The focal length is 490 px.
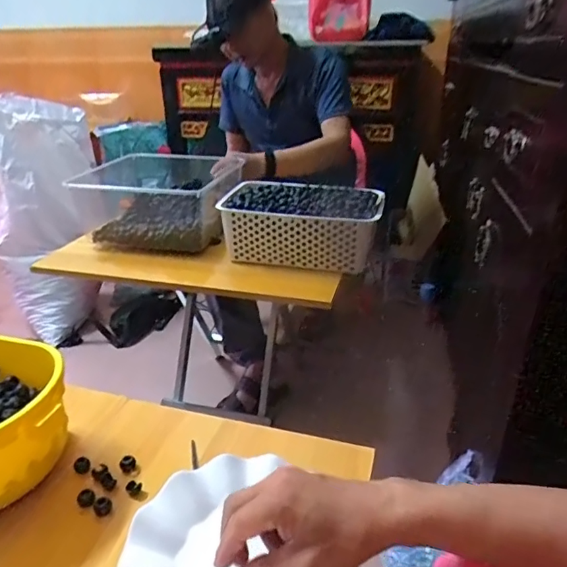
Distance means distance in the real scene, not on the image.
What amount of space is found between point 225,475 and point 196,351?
1012mm

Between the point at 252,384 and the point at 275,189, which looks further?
the point at 252,384

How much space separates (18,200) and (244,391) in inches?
37.12

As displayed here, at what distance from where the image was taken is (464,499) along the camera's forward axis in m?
0.37

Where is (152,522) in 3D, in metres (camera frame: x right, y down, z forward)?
(-0.113, 0.207, 0.427)

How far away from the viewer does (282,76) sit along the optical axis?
140.8 cm

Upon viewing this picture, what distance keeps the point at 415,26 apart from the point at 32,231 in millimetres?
1524

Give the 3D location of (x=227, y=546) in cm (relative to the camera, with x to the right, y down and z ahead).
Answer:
(-4.1, 19.3, 36.2)

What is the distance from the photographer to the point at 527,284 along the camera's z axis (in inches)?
37.19

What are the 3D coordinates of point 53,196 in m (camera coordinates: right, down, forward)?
(-0.786, -0.297, 1.689)

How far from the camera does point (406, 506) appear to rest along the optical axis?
364 millimetres

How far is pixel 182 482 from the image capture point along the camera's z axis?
1.508ft

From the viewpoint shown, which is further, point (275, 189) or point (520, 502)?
point (275, 189)

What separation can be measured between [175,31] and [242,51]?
1.44 meters

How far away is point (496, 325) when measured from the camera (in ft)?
3.35

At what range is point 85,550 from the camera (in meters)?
0.45

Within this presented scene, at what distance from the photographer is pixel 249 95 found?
5.175 feet

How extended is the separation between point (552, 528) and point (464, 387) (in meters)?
0.78

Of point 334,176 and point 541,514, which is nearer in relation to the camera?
point 541,514

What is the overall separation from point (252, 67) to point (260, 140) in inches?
12.66

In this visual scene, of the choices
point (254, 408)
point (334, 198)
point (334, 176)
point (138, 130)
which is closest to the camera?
point (334, 198)

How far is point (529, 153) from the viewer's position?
693 mm

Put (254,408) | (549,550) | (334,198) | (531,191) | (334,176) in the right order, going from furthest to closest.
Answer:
(334,176) > (254,408) > (334,198) > (531,191) > (549,550)
